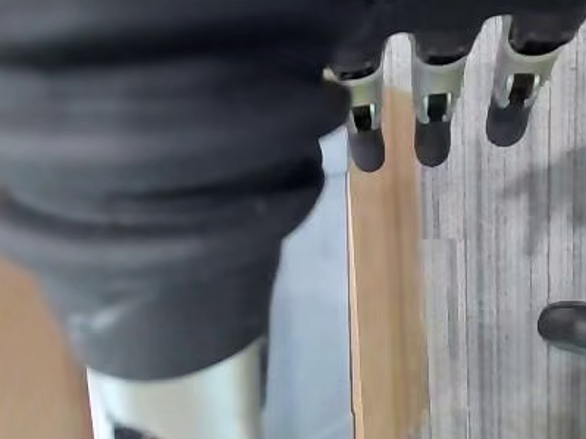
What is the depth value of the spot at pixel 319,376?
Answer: About 52.7 cm.
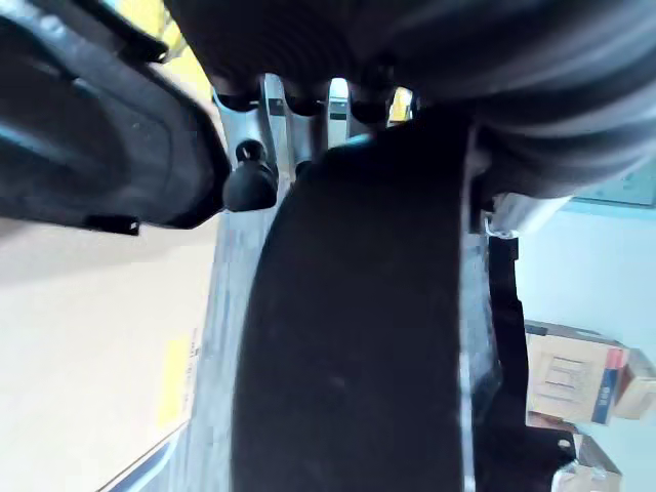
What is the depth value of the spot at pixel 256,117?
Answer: About 10.1 cm.
